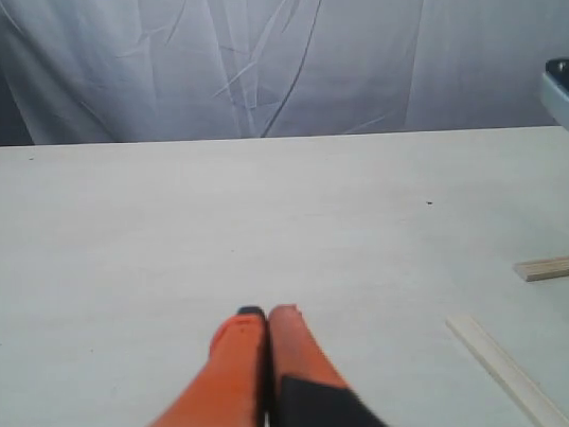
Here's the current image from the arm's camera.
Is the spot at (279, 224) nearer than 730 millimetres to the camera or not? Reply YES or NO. YES
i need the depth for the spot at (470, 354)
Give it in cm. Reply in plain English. Looking through the camera, the spot at (470, 354) is about 36.9 centimetres away.
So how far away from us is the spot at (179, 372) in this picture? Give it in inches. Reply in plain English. The spot at (179, 372) has a depth from the camera of 13.5 inches.
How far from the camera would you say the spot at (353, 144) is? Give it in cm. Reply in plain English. Along the camera's viewing axis, the spot at (353, 144) is 68.5 centimetres out.
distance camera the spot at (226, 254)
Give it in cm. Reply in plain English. From where the picture was taken, the spot at (226, 254) is about 45.9 centimetres away.
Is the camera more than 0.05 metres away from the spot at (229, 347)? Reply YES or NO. YES
